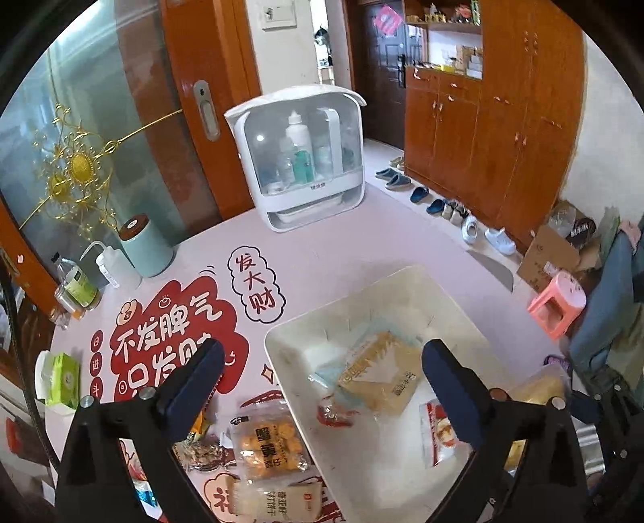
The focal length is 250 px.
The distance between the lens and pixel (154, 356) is 14.8 inches.
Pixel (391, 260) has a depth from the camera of 18.5 inches.
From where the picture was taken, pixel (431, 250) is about 18.8 inches away.
